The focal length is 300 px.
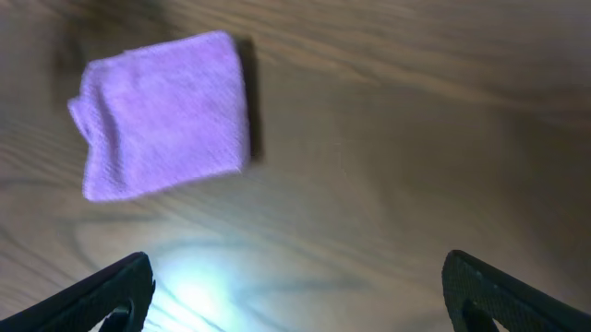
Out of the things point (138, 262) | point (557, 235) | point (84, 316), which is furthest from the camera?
point (557, 235)

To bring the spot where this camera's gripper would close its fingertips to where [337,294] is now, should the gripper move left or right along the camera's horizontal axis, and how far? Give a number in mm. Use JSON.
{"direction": "right", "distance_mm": 38}

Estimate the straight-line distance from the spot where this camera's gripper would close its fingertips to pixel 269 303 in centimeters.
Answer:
18.7

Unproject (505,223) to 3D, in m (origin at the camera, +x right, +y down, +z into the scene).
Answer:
(0.179, 0.050, 0.250)

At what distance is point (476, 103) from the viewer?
273mm

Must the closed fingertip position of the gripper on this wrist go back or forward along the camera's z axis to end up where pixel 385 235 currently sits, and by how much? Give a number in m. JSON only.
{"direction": "forward", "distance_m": 0.165}

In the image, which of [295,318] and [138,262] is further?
[295,318]

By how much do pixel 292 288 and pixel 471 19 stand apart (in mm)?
306

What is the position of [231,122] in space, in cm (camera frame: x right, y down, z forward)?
(-5.4, -3.8, 26.4)

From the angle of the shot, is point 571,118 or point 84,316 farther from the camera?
point 571,118

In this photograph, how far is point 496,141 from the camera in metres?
0.264

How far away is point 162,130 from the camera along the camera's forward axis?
0.876ft

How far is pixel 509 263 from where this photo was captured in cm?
24.3

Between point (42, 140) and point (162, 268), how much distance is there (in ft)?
0.651

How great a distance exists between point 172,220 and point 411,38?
293 millimetres

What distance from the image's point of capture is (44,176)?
312 mm

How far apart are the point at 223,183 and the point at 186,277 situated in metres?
0.091

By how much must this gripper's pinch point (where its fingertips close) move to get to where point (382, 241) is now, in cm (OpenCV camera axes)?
(7.8, 3.1, 16.4)

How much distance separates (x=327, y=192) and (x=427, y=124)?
11.1 cm

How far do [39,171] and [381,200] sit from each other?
35.2 centimetres

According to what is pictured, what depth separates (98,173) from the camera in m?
0.254

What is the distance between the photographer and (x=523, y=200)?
252 millimetres

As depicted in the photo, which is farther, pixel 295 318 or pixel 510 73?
pixel 510 73

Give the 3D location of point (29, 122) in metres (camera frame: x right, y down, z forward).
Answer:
(-0.291, -0.047, 0.328)

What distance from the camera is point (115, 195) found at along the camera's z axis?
0.841ft

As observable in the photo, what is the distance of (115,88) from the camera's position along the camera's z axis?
27.3 centimetres

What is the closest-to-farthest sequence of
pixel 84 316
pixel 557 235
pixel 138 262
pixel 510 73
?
pixel 84 316
pixel 138 262
pixel 557 235
pixel 510 73
